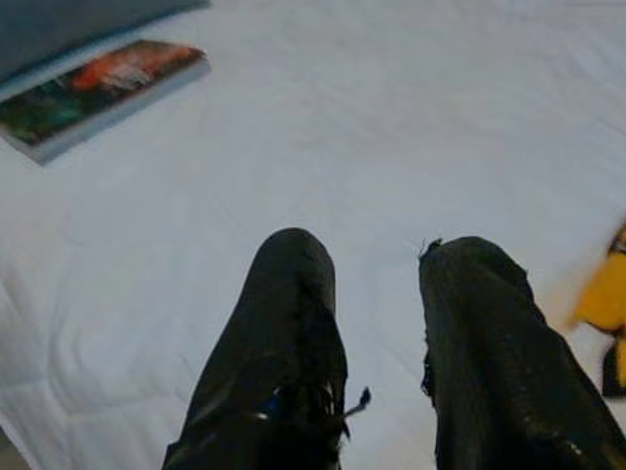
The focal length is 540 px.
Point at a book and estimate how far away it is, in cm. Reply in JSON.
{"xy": [58, 114], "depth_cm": 51.2}
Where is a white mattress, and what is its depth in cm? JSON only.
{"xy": [451, 67], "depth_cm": 47.7}
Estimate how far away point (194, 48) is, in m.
0.620
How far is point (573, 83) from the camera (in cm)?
42.4
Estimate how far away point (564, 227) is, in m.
0.309
